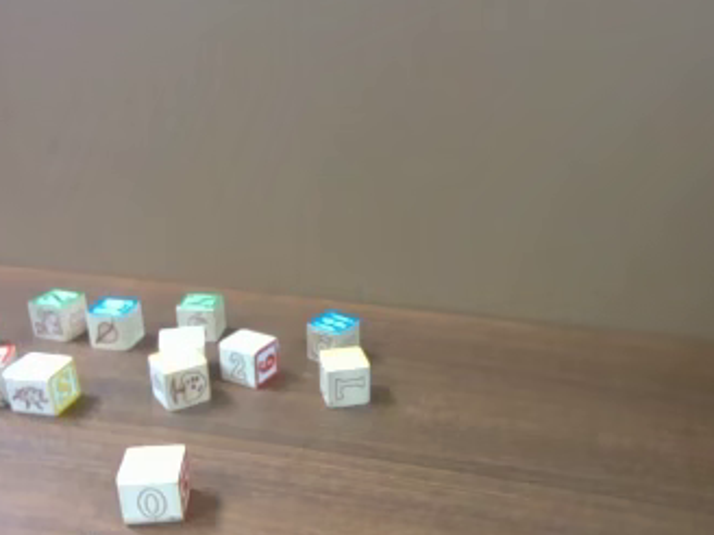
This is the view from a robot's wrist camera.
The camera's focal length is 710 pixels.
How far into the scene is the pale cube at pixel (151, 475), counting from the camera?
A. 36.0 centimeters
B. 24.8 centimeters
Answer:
A.
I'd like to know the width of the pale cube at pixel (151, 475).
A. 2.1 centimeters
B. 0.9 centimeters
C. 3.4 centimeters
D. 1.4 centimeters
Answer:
C.
